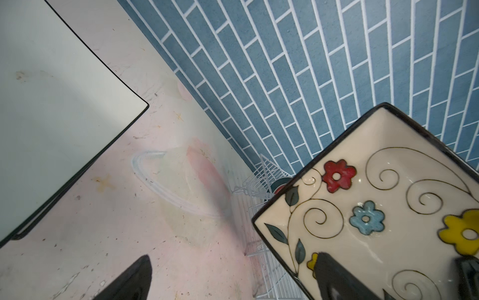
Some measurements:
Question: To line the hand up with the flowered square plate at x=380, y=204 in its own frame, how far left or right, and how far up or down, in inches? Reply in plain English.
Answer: The alignment correction needed for the flowered square plate at x=380, y=204 in the tool frame is 7.3 inches to the right and 1.9 inches down.

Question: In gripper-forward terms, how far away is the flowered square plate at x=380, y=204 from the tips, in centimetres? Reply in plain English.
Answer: Depth-wise, along the approach, the flowered square plate at x=380, y=204 lies in front of the fingers by 10.1 centimetres.

